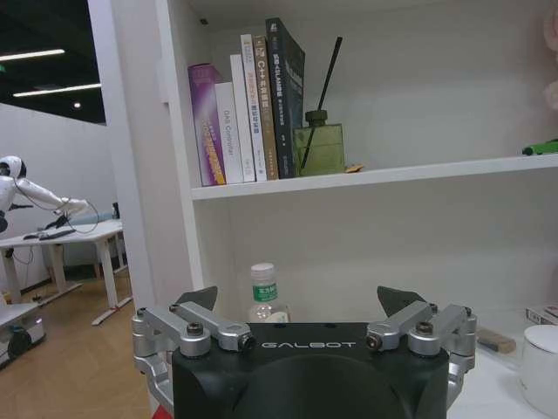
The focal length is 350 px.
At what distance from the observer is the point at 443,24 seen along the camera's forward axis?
2.295 feet

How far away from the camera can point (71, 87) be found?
6248mm

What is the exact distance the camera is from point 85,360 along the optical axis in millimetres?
2270

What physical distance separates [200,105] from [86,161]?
516.3 centimetres

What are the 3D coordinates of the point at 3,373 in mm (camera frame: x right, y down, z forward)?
(-1816, 1038, 2229)

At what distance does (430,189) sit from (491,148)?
0.151 m

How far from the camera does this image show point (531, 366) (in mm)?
471

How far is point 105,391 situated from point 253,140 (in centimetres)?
197.6

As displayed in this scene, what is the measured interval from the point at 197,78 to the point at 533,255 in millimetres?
785

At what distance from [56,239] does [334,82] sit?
298.4cm

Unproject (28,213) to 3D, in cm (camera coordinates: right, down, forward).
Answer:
(-287.0, -1.2, 386.0)

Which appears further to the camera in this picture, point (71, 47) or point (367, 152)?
point (71, 47)

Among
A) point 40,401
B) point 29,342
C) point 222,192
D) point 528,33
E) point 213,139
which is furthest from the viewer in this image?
point 29,342

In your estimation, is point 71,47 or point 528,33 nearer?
point 528,33

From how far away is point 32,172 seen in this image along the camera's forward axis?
405.3 cm

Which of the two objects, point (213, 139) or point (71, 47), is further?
point (71, 47)

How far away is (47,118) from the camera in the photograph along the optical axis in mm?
4368

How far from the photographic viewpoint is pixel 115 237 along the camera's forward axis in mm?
4506

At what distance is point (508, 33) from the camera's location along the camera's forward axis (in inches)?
27.27

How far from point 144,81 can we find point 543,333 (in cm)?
87.9

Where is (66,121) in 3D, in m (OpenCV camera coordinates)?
(-2.921, -1.266, 4.635)

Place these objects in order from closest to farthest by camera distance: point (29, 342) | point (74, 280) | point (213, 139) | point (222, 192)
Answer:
point (222, 192) → point (213, 139) → point (29, 342) → point (74, 280)

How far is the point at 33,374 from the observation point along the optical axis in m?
2.177
